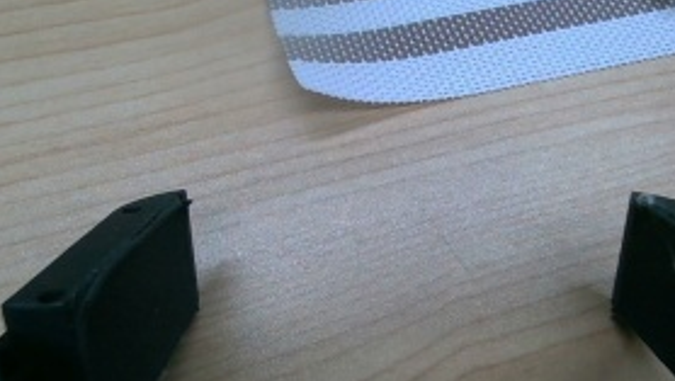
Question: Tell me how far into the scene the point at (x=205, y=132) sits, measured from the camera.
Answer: Approximately 121 mm.

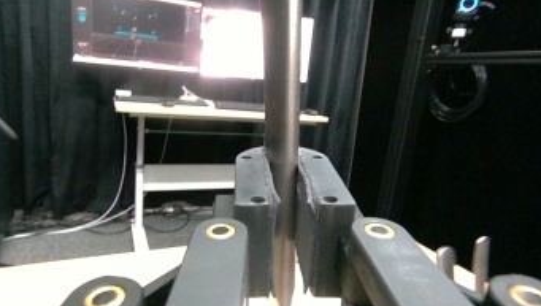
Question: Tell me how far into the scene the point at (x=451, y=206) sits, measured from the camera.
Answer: Approximately 1427 mm.

